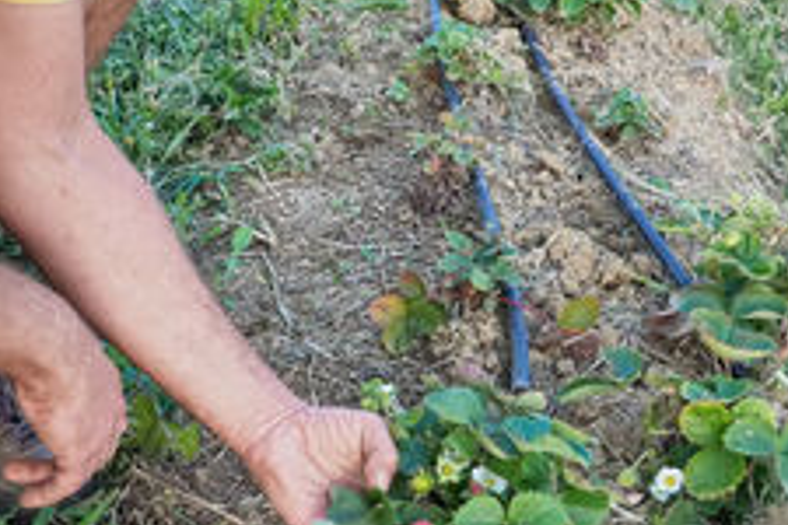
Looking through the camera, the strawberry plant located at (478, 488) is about 1.36 m away.
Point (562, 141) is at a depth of 2.03 m.
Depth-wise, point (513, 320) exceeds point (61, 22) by 0.28 m.
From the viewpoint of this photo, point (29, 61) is 1.38 m away.
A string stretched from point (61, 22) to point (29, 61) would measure 0.04 m.
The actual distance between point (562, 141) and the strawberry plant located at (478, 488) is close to 0.77 m.
